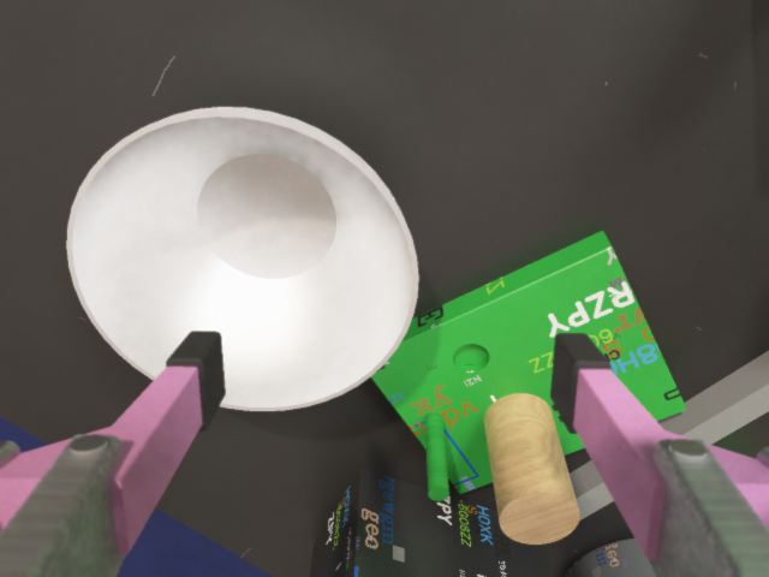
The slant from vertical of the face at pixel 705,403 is 0 deg.
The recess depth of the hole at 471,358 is 5 millimeters.
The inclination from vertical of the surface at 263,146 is 45 deg.
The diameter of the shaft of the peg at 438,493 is 8 millimeters.
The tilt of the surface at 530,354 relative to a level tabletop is 0 deg.
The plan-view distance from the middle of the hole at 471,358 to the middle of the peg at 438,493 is 34 millimeters.
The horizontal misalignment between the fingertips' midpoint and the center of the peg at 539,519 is 118 millimeters.
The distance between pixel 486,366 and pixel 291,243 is 88 millimeters.
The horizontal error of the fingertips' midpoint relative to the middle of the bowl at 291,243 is 47 millimeters.
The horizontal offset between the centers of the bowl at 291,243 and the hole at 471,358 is 93 millimeters.
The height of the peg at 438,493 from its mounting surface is 39 millimeters.
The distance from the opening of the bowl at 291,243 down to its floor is 41 millimeters.
